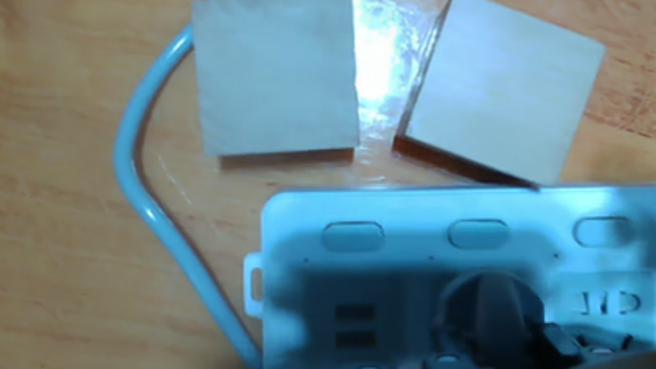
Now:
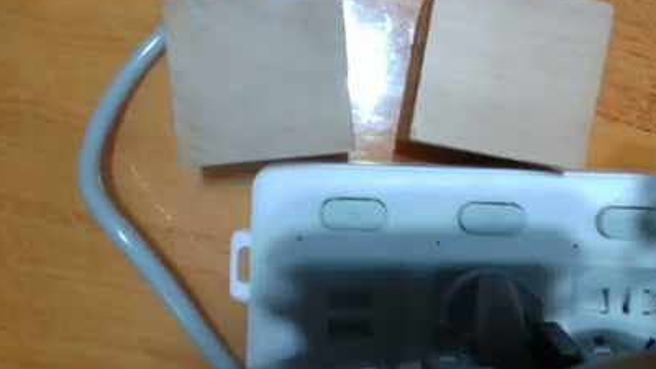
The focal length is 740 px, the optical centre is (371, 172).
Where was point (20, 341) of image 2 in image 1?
[55, 317]
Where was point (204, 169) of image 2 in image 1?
[223, 159]
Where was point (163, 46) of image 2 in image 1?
[189, 48]
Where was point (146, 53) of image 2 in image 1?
[173, 54]
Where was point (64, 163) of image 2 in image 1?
[97, 155]
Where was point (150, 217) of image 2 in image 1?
[173, 205]
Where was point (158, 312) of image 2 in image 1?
[180, 292]
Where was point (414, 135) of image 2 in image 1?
[414, 133]
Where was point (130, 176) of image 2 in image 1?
[156, 167]
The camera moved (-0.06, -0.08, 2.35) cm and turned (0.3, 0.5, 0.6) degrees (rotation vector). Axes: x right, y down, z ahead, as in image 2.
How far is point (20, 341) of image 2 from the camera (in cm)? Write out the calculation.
Same point in image 1: (55, 317)
Lens distortion: small
Without the rotation = (55, 317) rotated by (-0.3, -0.5, -0.6) degrees = (49, 325)
Shift in x = 49 - 20 = 29 px
Pixels from centre = 49 - 371 = -322 px
Depth = (focal length * move right - pixels from centre * move ahead) / shift = (740 * (-0.06) - (-322) * 2.35) / 29 = (-44.4 - (-756.7)) / 29 = 712.3 / 29 = 24.6 cm
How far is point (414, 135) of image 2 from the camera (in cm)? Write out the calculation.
Same point in image 1: (414, 133)
Lens distortion: small
Without the rotation = (414, 133) rotated by (-0.3, -0.5, -0.6) degrees = (407, 136)
Shift in x = 407 - 414 = -7 px, too small to triangulate
Depth: about 20.8 cm
